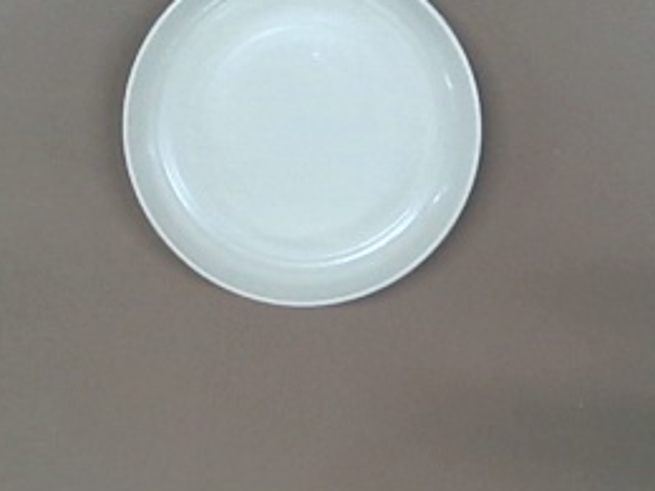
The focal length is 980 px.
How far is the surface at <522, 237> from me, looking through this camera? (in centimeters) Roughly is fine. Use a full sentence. The estimated depth of the surface at <522, 237> from the camera is 57cm.
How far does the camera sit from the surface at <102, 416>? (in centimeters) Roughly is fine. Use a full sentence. From the lens, the surface at <102, 416> is about 61cm away.
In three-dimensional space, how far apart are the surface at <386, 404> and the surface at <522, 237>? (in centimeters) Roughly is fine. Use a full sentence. Taking depth into account, the surface at <386, 404> and the surface at <522, 237> are 13cm apart.
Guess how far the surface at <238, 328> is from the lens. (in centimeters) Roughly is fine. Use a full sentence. The estimated depth of the surface at <238, 328> from the camera is 60cm.
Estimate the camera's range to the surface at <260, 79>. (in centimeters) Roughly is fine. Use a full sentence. The surface at <260, 79> lies at roughly 55cm from the camera.
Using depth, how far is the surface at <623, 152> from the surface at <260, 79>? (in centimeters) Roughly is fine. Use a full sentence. Between the surface at <623, 152> and the surface at <260, 79>, the distance is 21cm.
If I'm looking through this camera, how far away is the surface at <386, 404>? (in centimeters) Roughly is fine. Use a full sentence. The camera sees the surface at <386, 404> at a depth of 60cm.
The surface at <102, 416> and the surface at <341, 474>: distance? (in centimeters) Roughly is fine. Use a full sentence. The vector from the surface at <102, 416> to the surface at <341, 474> has a length of 15cm.
